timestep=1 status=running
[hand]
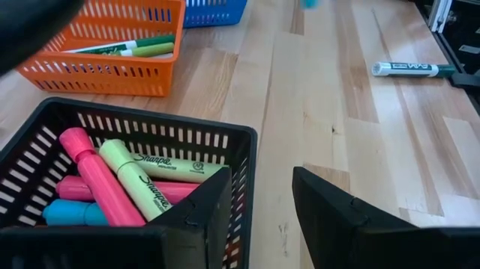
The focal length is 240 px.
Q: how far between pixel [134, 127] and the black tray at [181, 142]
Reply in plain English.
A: From pixel [134, 127] to the black tray at [181, 142] it is 3.6 cm.
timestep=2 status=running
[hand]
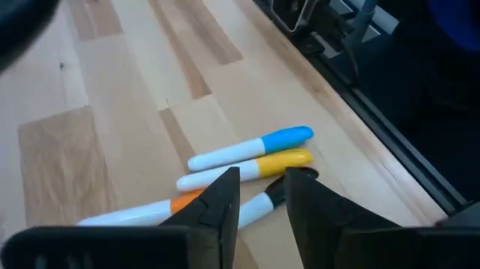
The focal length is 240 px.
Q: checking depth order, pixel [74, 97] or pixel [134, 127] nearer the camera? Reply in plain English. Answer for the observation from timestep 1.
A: Of pixel [74, 97] and pixel [134, 127], the shallower in depth is pixel [134, 127].
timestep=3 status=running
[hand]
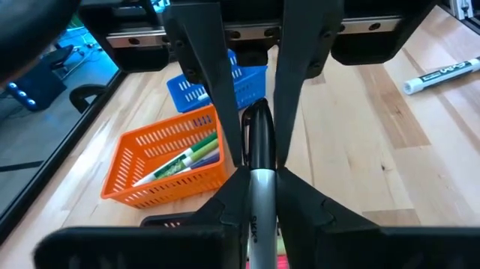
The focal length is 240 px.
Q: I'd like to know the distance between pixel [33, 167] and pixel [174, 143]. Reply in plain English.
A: Straight-line distance, pixel [33, 167] to pixel [174, 143]: 242.7 cm.
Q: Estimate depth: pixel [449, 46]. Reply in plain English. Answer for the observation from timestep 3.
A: The distance from the camera to pixel [449, 46] comes out to 36.6 cm.
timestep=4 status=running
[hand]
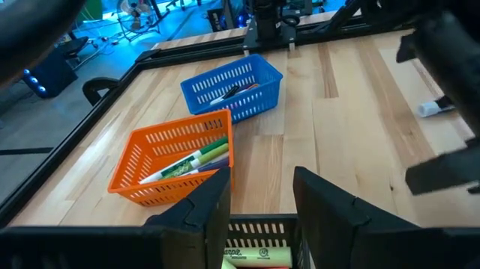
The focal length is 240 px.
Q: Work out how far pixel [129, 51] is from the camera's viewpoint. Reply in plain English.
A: The range from the camera to pixel [129, 51] is 351.8 cm.
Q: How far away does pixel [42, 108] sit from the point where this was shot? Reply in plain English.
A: The camera sees pixel [42, 108] at a depth of 277.6 cm.
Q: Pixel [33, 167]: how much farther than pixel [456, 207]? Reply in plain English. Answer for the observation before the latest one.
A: From the viewpoint, pixel [33, 167] is farther than pixel [456, 207] by approximately 186.4 cm.
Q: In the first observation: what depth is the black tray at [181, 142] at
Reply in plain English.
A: The camera sees the black tray at [181, 142] at a depth of 19.1 cm.
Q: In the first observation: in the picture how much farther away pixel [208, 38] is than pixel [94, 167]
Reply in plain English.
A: The front-to-back separation from pixel [94, 167] back to pixel [208, 38] is 16.3 cm.
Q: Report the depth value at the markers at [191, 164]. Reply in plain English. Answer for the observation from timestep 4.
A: From where the picture was taken, the markers at [191, 164] are about 32.8 cm away.
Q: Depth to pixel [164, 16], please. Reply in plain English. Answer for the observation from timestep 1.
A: Looking through the camera, pixel [164, 16] is about 27.8 cm away.
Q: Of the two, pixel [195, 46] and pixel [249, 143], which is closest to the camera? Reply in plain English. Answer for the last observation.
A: Comparing pixel [195, 46] and pixel [249, 143], the smaller distance from the camera belongs to pixel [249, 143].
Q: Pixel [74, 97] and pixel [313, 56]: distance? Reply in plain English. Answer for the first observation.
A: Measured in 3D, the distance from pixel [74, 97] to pixel [313, 56] is 29.4 cm.
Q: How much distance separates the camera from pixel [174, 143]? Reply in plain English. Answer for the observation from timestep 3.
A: The distance from the camera to pixel [174, 143] is 36.9 cm.
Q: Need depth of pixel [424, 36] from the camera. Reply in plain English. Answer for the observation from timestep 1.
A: Looking through the camera, pixel [424, 36] is about 41.6 cm away.
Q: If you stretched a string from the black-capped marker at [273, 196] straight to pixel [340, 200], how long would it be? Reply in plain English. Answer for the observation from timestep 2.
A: The direct distance between the black-capped marker at [273, 196] and pixel [340, 200] works out to 7.5 cm.
